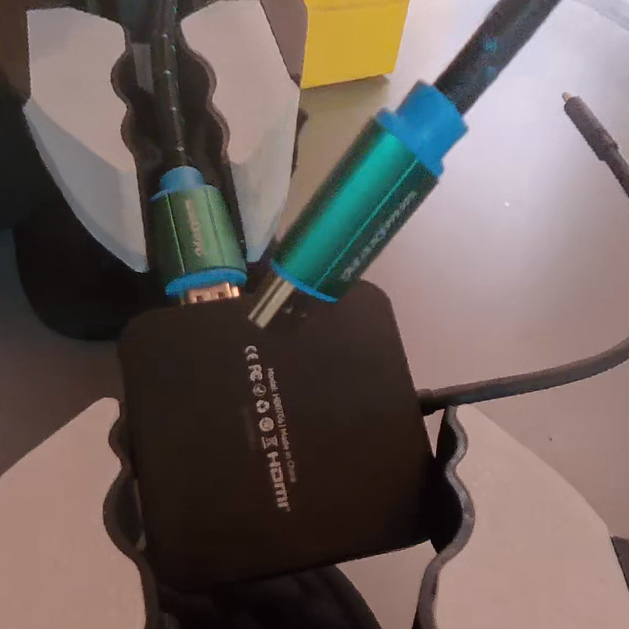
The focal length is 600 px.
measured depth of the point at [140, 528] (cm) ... 10
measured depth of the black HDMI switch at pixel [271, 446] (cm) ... 12
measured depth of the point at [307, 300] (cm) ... 13
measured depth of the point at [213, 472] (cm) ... 11
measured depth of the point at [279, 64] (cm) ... 19
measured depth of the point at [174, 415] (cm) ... 12
